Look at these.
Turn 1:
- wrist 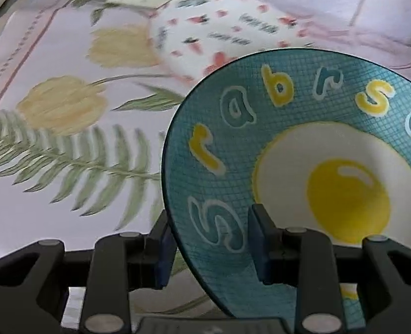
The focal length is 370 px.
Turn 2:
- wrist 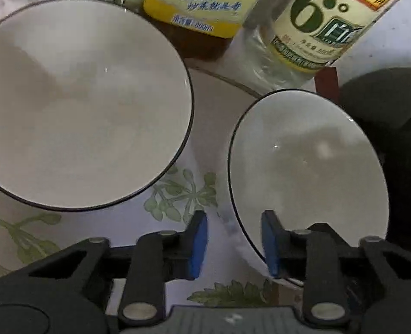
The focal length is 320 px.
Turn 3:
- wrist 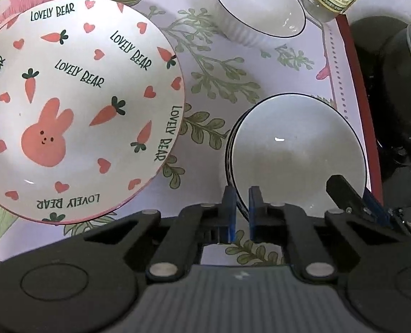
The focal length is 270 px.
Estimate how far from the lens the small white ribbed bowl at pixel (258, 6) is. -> 0.295 m
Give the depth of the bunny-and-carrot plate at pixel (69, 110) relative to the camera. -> 0.205 m
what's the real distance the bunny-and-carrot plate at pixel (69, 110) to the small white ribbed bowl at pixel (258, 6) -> 0.260 m
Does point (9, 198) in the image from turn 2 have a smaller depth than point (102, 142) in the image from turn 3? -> yes
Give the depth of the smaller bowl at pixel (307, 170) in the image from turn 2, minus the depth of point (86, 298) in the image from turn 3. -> 0.152 m
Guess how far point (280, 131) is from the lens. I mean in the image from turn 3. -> 0.199 m
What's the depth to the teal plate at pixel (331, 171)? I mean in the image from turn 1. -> 0.203 m
